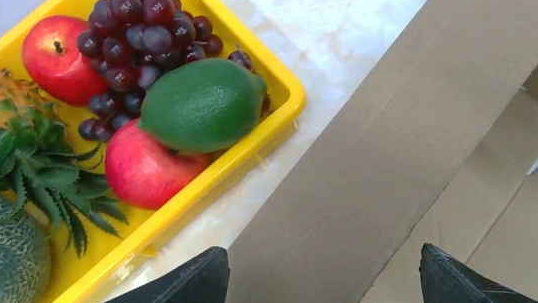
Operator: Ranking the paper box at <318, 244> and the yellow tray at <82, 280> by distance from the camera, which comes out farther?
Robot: yellow tray
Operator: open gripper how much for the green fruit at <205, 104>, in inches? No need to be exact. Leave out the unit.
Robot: 3
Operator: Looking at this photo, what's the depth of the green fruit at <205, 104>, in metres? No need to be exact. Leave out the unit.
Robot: 0.26
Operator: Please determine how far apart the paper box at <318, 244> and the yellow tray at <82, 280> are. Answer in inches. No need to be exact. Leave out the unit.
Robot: 9
